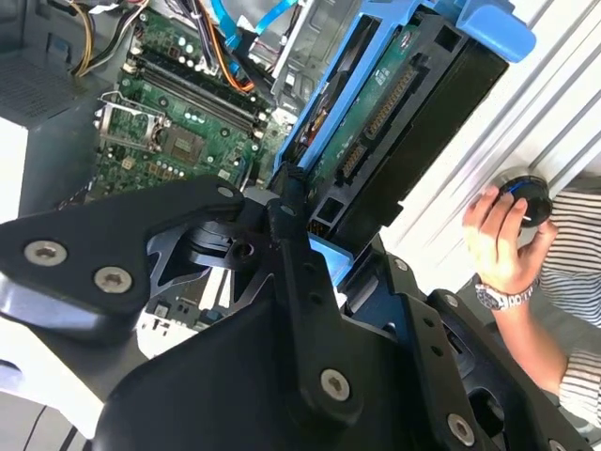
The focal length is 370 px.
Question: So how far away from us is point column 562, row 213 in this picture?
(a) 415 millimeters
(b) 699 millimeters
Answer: (b) 699 millimeters

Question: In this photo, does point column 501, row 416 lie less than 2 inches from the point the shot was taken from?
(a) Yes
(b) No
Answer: (b) No

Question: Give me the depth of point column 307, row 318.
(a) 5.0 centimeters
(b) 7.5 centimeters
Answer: (b) 7.5 centimeters

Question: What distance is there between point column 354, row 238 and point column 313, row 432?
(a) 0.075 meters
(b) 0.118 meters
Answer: (a) 0.075 meters

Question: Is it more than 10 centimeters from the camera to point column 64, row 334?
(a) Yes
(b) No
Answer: (b) No

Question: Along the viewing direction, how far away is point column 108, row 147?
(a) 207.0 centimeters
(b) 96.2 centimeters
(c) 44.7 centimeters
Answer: (c) 44.7 centimeters

